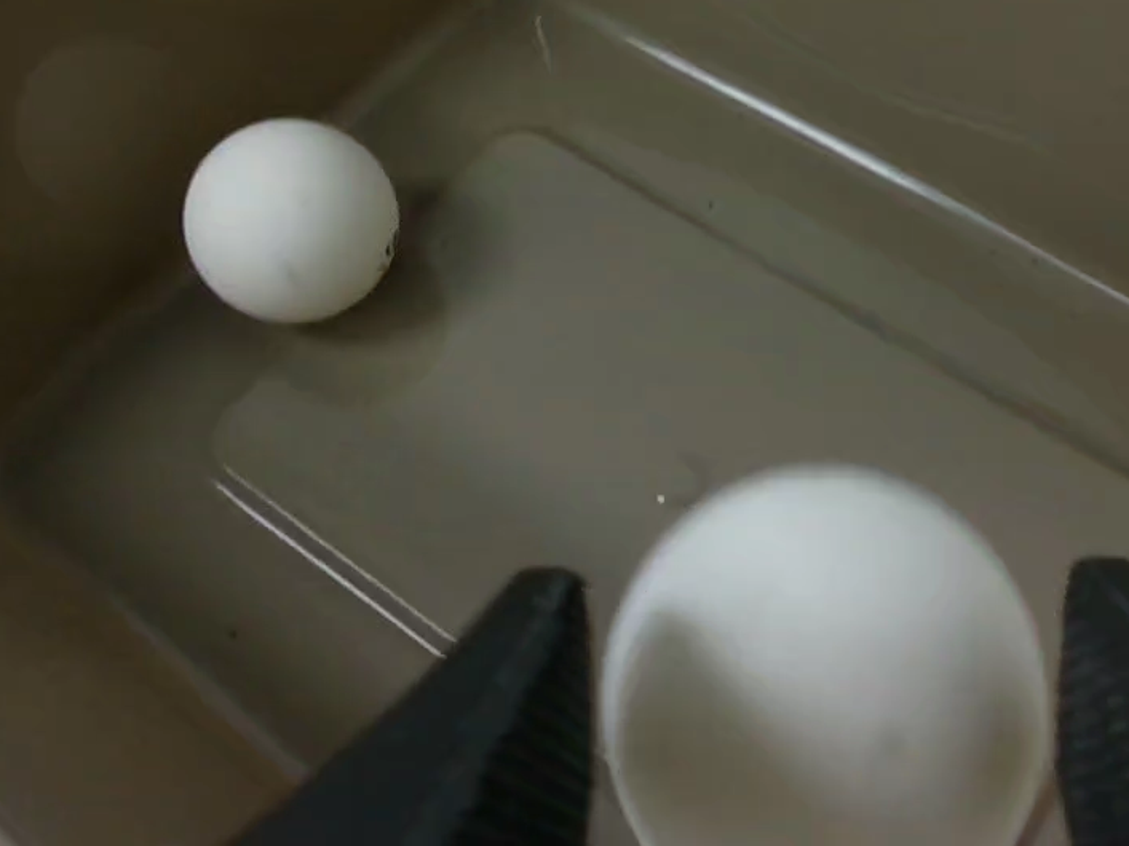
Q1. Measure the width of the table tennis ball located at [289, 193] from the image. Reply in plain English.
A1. The physical width of the table tennis ball located at [289, 193] comes out to 1.6 inches.

